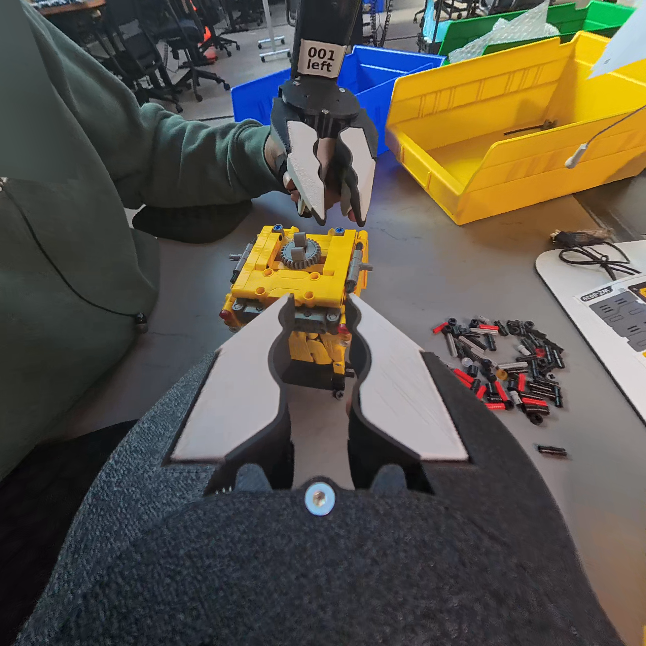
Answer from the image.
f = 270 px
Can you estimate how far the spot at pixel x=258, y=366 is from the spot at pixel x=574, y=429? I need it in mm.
244 mm
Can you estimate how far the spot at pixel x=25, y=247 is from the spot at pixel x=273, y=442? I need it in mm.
279 mm
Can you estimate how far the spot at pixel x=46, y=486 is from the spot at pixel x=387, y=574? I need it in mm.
273 mm
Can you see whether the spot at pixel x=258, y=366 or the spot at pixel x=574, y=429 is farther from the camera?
the spot at pixel x=574, y=429
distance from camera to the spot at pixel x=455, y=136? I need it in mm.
444 mm
